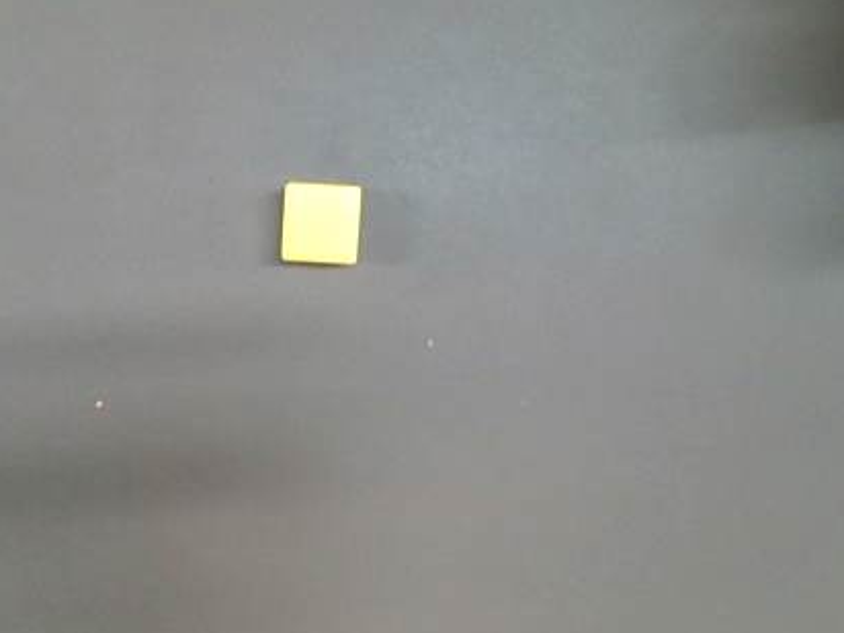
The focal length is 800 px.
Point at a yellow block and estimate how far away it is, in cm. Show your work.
Location: (322, 212)
Endpoints: (319, 263), (324, 186)
Size in pixels = √((324 - 319)² + (263 - 186)²) = 77 px
Actual size ≈ 5.0 cm
Distance from the camera = focal length × actual size / size in pixels = 800 × 5.0 / 77 = 51.9 cm
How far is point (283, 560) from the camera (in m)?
0.602
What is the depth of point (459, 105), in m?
0.534
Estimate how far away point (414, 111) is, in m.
0.536
